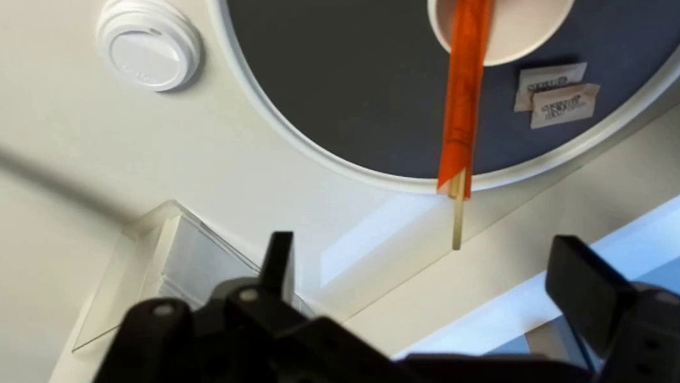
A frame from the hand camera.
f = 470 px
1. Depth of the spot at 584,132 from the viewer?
I'd estimate 51.5cm.
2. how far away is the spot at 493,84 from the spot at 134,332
Roughly 44.7cm in a straight line.
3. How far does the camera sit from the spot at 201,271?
It's roughly 58.5cm from the lens.
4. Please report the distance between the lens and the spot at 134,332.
It's roughly 9.8cm from the lens.
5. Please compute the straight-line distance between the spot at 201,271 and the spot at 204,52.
Estimated: 26.8cm.
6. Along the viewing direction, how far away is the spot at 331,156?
Close to 52.4cm.
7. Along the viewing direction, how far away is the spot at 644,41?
That's 44.8cm.
